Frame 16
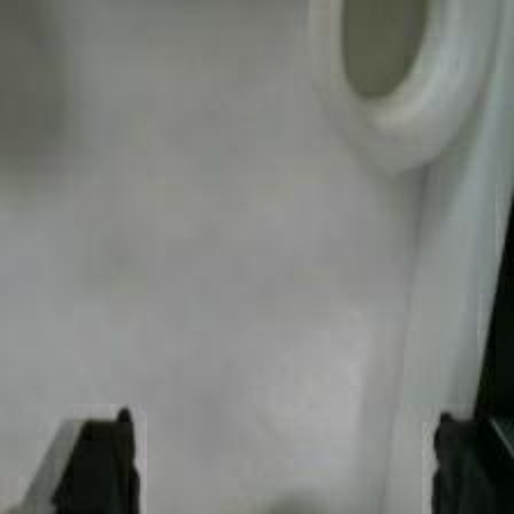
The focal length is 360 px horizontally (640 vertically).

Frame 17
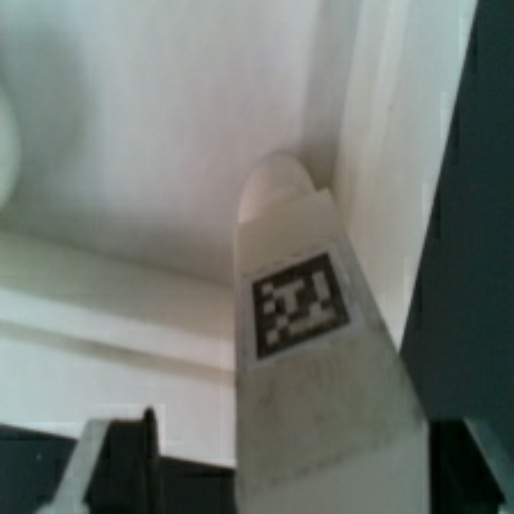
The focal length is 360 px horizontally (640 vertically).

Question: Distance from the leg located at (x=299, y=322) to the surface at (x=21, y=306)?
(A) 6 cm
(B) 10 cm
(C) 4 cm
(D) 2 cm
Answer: B

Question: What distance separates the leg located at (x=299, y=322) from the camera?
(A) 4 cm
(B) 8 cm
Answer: B

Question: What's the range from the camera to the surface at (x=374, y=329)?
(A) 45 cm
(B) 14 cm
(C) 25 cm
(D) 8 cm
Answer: D

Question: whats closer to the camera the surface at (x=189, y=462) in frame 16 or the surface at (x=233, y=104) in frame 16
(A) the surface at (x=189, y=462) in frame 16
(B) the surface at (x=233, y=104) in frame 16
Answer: B

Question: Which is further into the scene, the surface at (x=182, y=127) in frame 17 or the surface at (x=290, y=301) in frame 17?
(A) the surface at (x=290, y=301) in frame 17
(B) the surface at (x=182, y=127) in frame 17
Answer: B

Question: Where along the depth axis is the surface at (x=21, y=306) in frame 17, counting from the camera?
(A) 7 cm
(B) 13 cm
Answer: B

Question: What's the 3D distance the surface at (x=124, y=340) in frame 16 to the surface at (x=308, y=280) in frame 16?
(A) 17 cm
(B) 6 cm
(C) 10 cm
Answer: B

